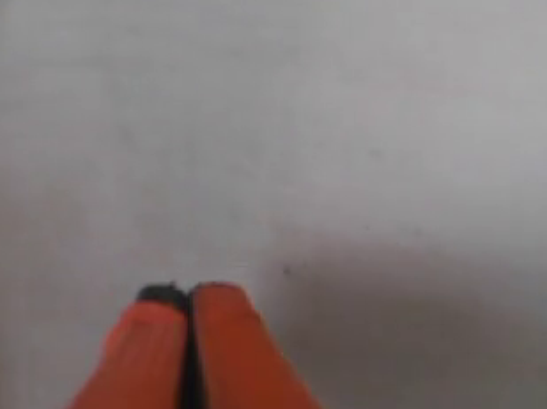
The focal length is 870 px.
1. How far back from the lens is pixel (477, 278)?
It's roughly 14.1 centimetres from the lens.
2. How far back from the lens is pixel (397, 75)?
It's roughly 13.5 centimetres from the lens.
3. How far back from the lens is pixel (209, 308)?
It's roughly 10.8 centimetres from the lens.
